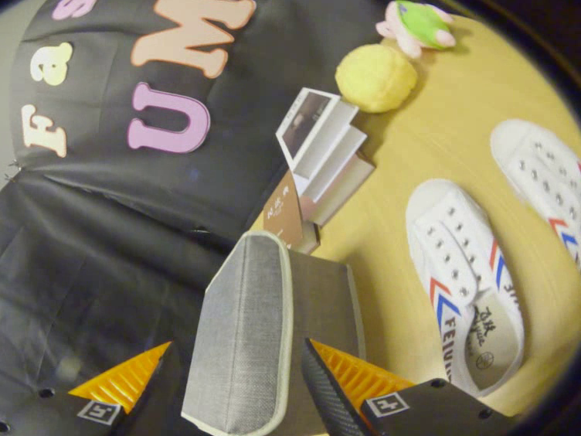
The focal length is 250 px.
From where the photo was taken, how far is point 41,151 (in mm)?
721

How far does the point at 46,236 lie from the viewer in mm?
679

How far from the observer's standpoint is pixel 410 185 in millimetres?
345

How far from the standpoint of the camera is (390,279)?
1.034 feet

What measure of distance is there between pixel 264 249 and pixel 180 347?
71.3cm

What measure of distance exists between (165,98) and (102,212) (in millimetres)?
633

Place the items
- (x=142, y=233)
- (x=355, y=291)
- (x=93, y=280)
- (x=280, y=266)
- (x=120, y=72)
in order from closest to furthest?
(x=280, y=266) < (x=355, y=291) < (x=120, y=72) < (x=93, y=280) < (x=142, y=233)

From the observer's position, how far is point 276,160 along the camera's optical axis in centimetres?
91.1

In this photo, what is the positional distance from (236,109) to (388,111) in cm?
51.5

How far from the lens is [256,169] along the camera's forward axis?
938mm

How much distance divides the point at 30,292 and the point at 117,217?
1.771ft

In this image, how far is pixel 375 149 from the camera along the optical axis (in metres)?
0.449

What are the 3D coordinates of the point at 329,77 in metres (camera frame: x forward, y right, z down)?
(0.680, 0.147, -0.507)

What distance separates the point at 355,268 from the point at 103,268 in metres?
0.887

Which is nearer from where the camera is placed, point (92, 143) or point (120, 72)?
point (120, 72)

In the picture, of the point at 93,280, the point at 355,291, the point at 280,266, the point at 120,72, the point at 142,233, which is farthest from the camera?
the point at 142,233

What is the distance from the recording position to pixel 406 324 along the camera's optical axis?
259 mm

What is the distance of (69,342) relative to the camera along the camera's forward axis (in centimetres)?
49.3

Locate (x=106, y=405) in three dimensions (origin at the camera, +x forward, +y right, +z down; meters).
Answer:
(0.046, -0.061, 0.075)

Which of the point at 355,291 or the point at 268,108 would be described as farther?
the point at 268,108

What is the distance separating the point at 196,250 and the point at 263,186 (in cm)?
41.8

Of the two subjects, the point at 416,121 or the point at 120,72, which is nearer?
the point at 416,121

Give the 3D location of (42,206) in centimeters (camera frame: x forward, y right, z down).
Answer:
(74.6, -111.4, -11.7)
